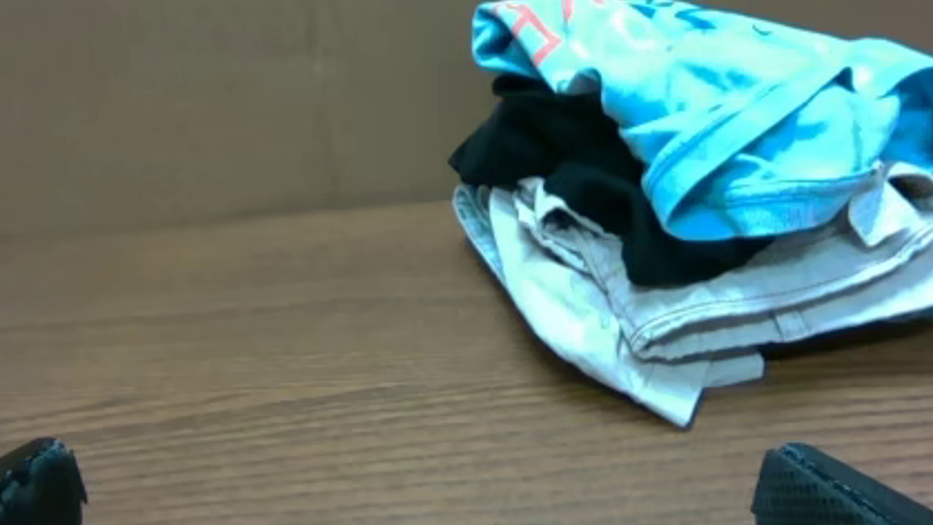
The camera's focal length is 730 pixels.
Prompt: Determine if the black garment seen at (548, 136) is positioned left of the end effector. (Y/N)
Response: N.

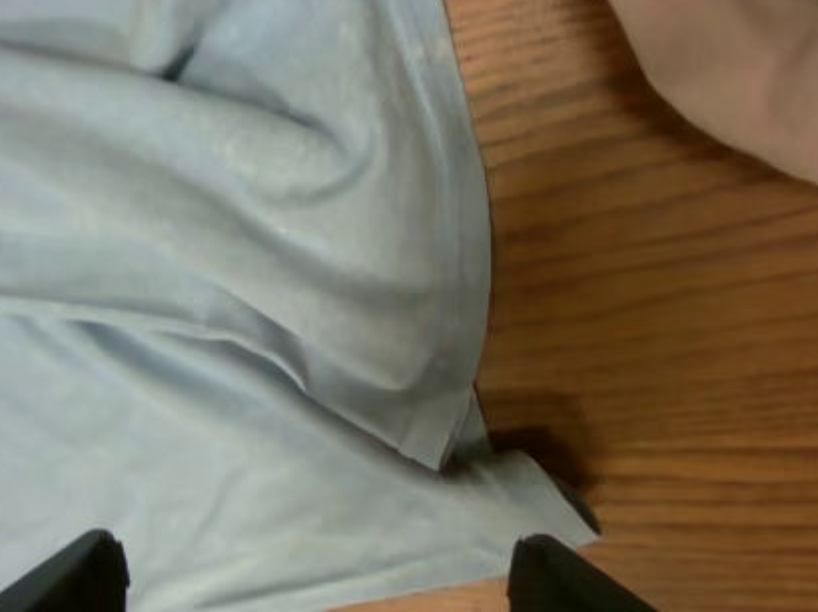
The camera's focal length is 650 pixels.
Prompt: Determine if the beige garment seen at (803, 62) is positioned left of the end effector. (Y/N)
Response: N.

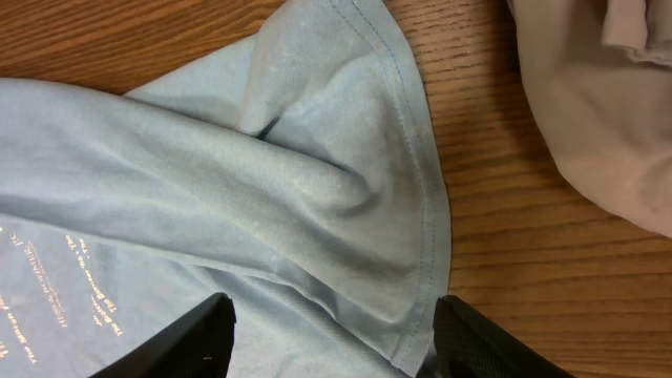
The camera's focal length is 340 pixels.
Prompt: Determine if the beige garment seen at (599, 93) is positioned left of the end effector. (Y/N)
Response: N.

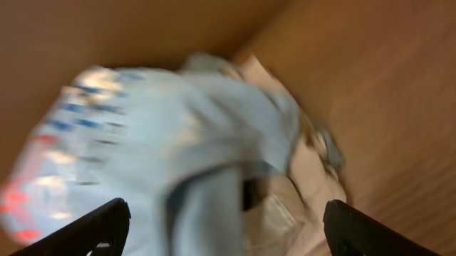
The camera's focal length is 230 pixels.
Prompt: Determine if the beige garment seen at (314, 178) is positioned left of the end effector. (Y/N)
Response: N.

